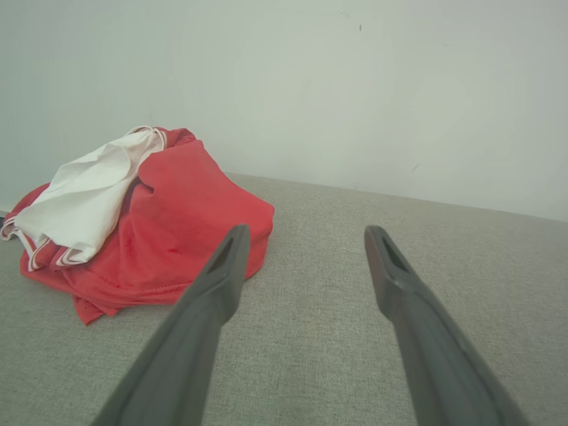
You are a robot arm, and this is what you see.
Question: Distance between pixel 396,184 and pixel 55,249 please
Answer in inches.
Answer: 24.9

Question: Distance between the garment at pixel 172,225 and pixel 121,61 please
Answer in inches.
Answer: 21.8

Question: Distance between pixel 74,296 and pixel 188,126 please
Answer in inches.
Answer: 19.4

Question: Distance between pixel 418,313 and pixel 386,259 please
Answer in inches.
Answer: 0.8

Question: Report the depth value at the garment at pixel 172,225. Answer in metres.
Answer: 0.231

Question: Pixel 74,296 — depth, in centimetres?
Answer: 23.8

